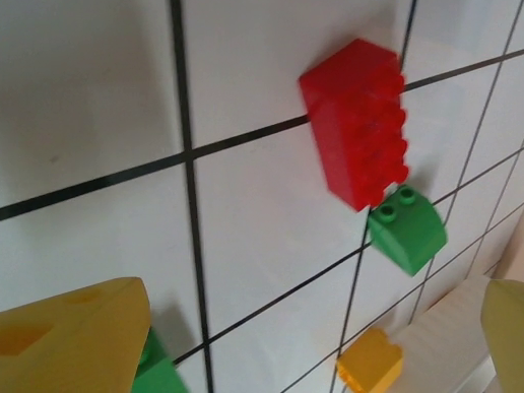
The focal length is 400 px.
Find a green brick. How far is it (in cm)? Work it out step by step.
Location: (407, 228)
Edges: (383, 253), (431, 204)
Size in the image = √((431 − 383)² + (253 − 204)²) = 69 px
True size ≈ 3.9 cm
Depth = focal length × true size ÷ size in the image = 400 × 3.9 ÷ 69 = 22.6 cm
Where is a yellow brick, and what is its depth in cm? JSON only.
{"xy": [370, 361], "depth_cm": 29.1}
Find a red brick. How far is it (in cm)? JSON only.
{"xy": [356, 124], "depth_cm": 13.7}
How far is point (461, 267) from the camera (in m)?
0.402
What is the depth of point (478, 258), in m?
0.434
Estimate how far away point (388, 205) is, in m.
0.217
